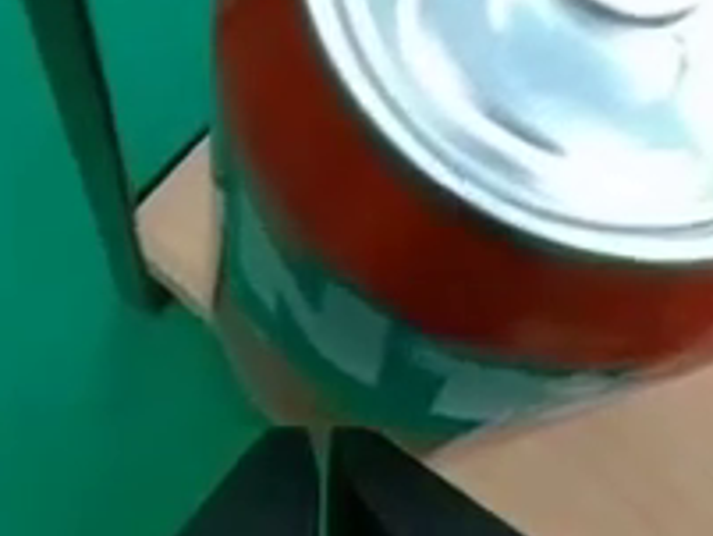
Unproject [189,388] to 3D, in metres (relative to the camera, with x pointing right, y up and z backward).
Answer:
(-0.036, -0.026, -0.243)

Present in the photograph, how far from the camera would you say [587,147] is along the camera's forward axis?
0.084 meters

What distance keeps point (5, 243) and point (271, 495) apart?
176 millimetres

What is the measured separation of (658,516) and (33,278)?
13.5 centimetres

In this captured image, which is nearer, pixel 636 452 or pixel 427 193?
pixel 427 193

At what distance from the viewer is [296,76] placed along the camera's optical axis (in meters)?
0.089

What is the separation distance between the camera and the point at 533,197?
0.270ft

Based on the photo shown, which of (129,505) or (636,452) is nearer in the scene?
(636,452)

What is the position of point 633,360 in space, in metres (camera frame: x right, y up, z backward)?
(0.022, -0.007, -0.094)

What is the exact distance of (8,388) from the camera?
239 mm

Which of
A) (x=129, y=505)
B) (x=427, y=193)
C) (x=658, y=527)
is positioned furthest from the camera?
(x=129, y=505)

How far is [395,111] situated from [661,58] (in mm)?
20

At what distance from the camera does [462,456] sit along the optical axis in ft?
0.664

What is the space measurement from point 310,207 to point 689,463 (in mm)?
136

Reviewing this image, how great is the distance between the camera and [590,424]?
207mm

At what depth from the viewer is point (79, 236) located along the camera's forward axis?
0.816 feet

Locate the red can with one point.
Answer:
[324,370]

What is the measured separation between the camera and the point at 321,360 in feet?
0.387

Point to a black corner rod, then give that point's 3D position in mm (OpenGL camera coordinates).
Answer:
(47,15), at (-33, 27, -121)
